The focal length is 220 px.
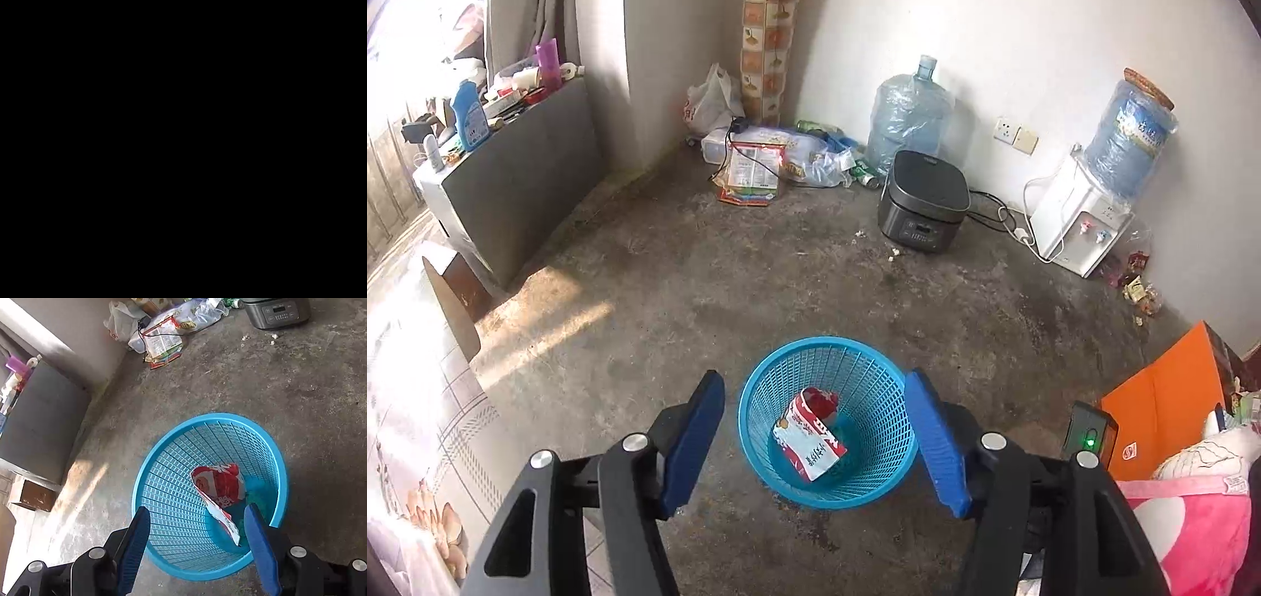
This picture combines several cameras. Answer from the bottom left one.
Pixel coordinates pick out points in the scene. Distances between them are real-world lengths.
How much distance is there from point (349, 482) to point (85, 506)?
0.890 m

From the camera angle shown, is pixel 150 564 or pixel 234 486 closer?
pixel 234 486

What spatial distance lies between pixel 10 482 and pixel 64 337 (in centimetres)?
177.5

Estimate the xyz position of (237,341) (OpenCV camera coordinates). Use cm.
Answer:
(19.8, -39.8, 74.3)

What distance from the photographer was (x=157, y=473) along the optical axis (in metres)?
0.402

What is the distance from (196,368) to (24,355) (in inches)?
44.66

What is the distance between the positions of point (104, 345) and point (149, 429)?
73.3 cm

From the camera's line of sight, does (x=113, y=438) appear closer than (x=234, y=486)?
No

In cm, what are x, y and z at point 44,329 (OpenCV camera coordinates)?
(-73.4, -62.1, 86.1)

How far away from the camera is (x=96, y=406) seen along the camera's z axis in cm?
114.9

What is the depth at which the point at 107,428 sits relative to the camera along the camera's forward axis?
3.165 feet

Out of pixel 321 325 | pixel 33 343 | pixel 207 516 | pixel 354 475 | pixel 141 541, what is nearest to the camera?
pixel 141 541

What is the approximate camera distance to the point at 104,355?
115.3cm

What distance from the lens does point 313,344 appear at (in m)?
0.551

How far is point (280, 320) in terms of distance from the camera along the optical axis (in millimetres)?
600

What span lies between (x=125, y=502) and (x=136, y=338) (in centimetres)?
83.0

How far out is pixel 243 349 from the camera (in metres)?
0.706

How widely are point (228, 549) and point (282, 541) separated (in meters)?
0.401

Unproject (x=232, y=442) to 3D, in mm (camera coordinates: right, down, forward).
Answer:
(85, -8, 379)

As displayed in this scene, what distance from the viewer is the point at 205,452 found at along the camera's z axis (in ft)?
1.395

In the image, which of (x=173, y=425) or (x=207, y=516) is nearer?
(x=207, y=516)

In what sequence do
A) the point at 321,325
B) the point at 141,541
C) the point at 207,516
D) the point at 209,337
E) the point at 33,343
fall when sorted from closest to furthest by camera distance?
the point at 141,541, the point at 207,516, the point at 321,325, the point at 209,337, the point at 33,343

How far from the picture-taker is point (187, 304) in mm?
934
